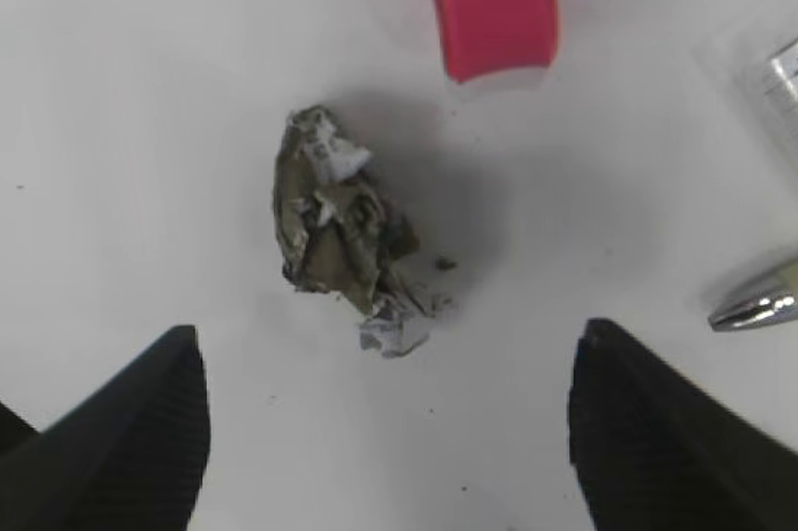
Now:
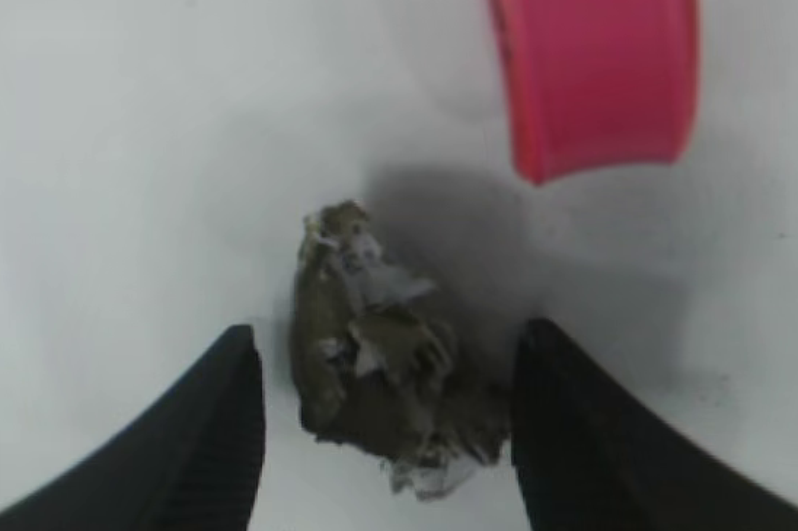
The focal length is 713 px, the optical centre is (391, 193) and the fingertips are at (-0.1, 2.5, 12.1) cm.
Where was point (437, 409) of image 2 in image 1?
[378, 252]
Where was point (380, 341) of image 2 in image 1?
[333, 197]
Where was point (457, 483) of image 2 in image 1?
[416, 345]
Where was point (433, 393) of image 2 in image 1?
[372, 237]
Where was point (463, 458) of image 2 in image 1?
[415, 316]
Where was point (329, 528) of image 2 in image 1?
[310, 387]
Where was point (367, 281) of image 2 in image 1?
[330, 164]
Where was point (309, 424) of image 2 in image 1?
[289, 275]
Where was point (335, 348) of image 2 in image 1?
[303, 206]
